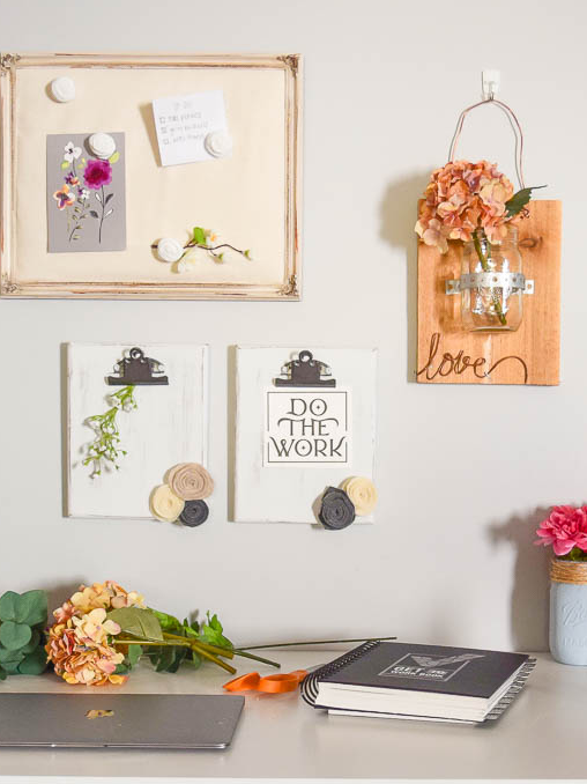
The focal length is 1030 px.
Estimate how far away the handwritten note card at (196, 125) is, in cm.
138.4
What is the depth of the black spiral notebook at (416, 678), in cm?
111.5
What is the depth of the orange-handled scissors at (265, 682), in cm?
121.7
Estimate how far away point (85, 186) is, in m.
1.40
